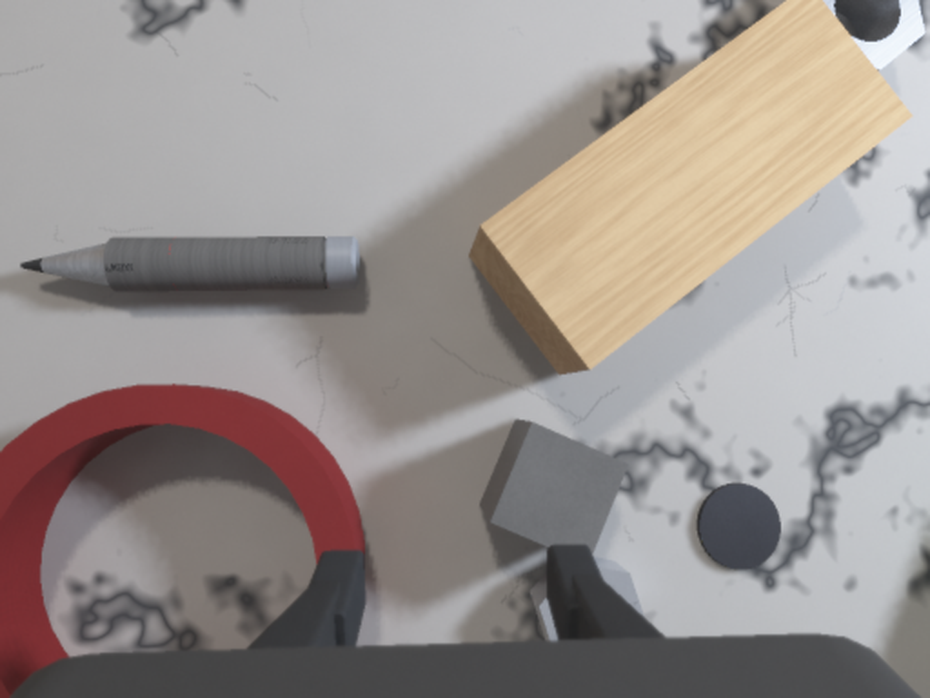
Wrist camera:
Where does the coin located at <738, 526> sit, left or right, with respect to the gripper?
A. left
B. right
B
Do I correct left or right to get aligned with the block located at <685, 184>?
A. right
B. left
A
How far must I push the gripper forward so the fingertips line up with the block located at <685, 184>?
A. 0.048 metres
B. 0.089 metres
A
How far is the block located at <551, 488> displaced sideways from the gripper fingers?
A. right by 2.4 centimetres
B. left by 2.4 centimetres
A
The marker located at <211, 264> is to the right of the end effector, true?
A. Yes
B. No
B
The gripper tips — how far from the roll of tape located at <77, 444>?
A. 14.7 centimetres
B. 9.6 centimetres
B
